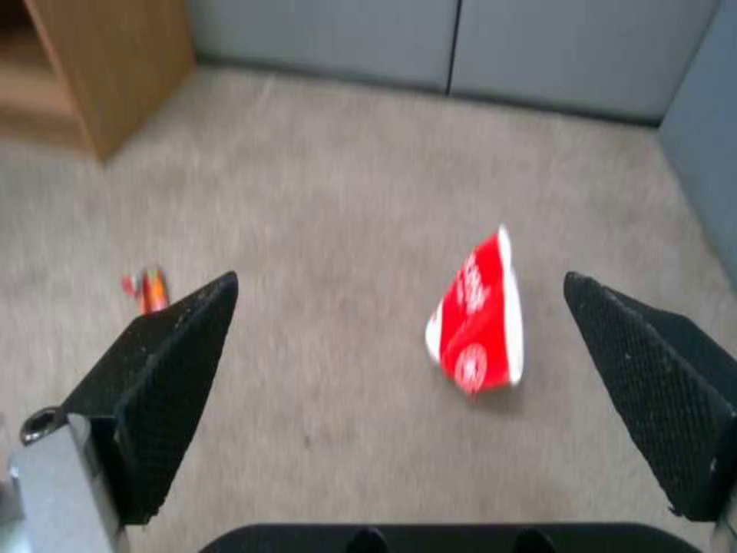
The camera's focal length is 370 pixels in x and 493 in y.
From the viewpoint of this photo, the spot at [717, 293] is 20.3 in away.
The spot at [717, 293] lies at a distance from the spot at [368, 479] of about 20.8 in.
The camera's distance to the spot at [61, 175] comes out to 25.2 in.
